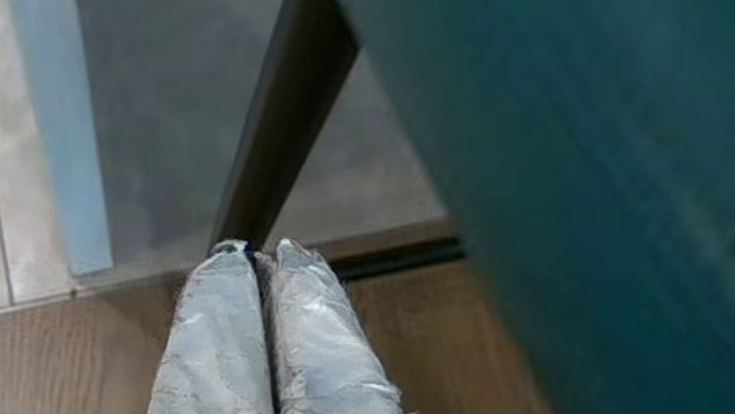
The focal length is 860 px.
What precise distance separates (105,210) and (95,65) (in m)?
0.159

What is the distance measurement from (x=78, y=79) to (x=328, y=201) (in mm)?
371

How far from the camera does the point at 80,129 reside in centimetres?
61.4

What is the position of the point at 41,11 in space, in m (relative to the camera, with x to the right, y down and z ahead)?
(-0.199, -0.122, 0.514)

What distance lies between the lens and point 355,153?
938mm

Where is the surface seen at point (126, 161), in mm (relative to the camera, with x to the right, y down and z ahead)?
(-208, -42, 730)

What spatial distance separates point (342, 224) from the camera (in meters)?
0.891

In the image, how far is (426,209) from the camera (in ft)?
3.004

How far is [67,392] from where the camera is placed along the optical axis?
72.4 centimetres

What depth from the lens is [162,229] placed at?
0.838m

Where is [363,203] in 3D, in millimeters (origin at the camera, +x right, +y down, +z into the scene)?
(-8, -3, 909)

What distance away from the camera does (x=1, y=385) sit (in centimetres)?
71.2

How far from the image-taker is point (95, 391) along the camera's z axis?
732 millimetres

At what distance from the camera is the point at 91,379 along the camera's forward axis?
73.7cm
